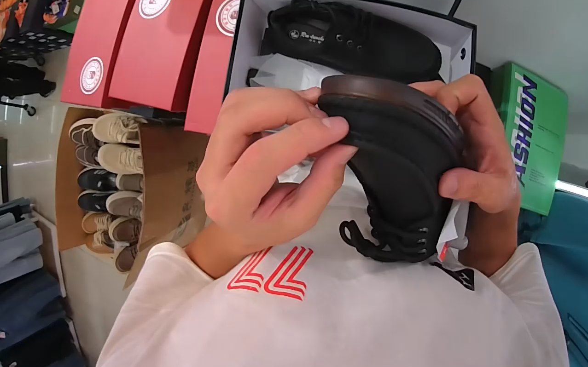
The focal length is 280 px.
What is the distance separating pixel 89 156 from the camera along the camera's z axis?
2.961ft

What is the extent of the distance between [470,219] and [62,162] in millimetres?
1299

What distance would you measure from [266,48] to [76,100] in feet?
1.789

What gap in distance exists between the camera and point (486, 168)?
7.22 inches

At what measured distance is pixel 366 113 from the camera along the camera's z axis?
132 millimetres

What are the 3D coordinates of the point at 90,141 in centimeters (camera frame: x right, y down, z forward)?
(-78.2, -16.9, 88.2)

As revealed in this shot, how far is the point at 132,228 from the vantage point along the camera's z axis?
0.977 meters

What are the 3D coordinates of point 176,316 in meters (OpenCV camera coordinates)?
(-0.102, 0.118, 0.214)

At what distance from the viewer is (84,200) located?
1036 millimetres

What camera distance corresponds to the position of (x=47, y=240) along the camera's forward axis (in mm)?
1990

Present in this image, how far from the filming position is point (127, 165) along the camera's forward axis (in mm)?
885

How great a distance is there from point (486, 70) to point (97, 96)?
101.1 centimetres

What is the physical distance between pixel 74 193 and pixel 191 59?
0.936 metres

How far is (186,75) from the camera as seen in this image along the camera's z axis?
1.668 ft

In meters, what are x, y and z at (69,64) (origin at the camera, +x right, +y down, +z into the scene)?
(-0.619, -0.343, 0.550)

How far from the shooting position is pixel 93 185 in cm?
95.9
